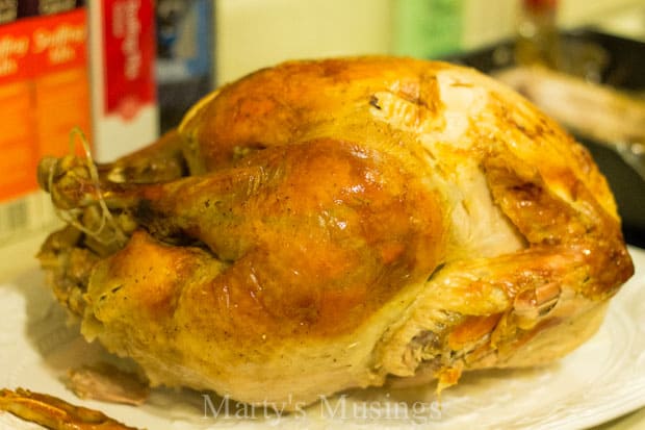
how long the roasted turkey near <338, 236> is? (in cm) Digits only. 35.0
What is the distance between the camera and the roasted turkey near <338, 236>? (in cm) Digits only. 82.8
